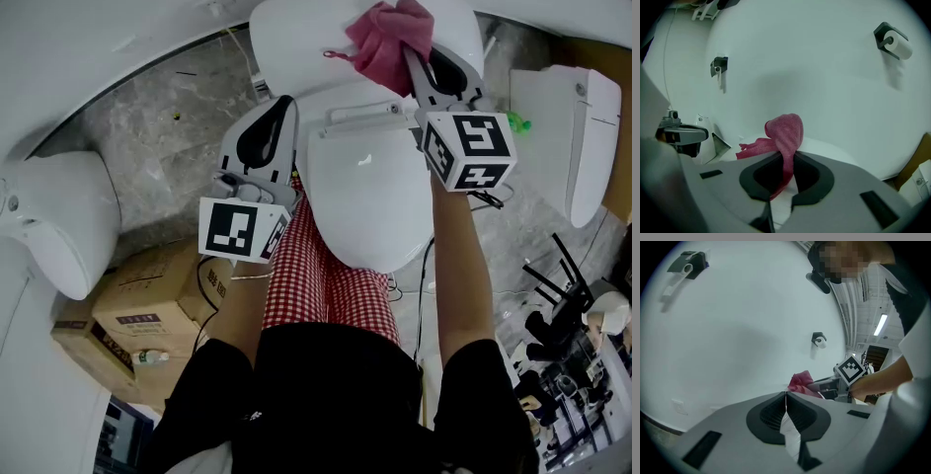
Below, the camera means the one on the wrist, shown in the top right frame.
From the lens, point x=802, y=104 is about 31.1 centimetres away.
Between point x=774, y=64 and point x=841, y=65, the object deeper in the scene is point x=774, y=64.
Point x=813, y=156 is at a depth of 7.9 centimetres.
